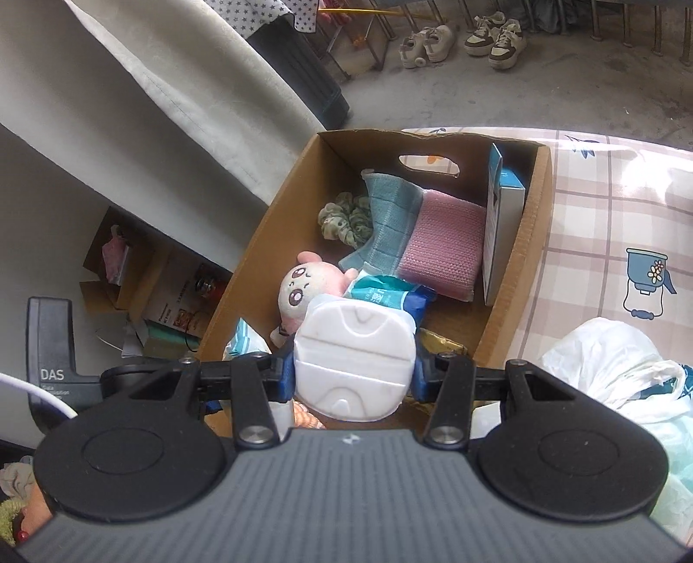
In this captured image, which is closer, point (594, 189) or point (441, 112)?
point (594, 189)

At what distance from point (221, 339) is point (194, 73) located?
673 mm

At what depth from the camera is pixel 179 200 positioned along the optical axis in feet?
2.607

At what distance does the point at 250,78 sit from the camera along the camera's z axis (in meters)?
0.729

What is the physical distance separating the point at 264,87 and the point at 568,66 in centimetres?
113.2

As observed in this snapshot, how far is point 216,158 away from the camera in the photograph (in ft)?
2.277

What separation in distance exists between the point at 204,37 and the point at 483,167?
0.744 meters

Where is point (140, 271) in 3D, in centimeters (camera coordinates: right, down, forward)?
(-77.1, 1.1, 100.4)

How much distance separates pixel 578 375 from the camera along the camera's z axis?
172mm

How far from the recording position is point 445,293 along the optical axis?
35.4cm

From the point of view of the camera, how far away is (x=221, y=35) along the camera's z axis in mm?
621

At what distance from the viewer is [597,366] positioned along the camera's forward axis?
167mm

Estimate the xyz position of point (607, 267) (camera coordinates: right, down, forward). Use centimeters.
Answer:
(29.1, -0.1, 28.8)

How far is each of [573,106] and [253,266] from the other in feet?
3.720

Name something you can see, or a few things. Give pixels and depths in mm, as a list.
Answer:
- teal cloth (385, 217): 386 mm
- pink cloth (447, 242): 360 mm
- blue-and-white carton (503, 233): 264 mm
- cardboard box (532, 226): 234 mm
- pink plush doll (303, 289): 389 mm
- green scrunchie (347, 217): 459 mm

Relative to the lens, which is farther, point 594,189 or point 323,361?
point 594,189

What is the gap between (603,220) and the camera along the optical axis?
1.006 feet

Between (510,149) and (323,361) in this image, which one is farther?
(510,149)
